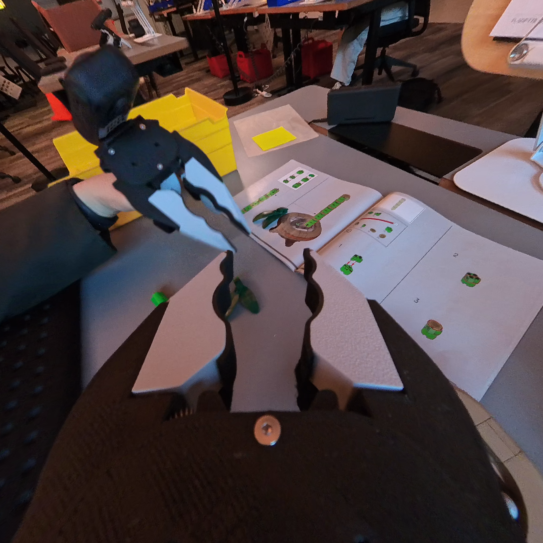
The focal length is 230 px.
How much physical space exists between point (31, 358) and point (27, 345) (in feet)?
0.07

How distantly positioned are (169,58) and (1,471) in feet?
6.14

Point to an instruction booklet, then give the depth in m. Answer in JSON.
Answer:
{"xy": [411, 264], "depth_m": 0.250}

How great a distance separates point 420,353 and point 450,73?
3.46m

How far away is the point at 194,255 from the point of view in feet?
1.06

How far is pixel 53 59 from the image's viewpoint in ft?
4.87

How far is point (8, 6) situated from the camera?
4.04 metres

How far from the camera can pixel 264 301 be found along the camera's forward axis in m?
0.26

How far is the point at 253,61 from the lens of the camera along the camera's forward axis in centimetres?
288.4

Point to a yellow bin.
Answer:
(188,123)

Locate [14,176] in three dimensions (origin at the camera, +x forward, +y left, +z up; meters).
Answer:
(2.633, 2.973, 1.100)

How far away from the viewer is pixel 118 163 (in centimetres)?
21.9

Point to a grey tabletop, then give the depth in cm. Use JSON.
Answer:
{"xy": [123, 308], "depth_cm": 28.8}

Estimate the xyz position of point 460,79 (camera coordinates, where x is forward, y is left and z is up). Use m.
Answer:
(2.164, -1.796, 1.828)

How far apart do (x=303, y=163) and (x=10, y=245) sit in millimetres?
425

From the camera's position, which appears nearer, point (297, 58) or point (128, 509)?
point (128, 509)

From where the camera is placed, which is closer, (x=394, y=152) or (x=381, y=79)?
(x=394, y=152)

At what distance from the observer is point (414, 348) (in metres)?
0.07

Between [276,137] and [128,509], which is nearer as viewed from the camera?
[128,509]

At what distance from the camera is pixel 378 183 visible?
346 mm
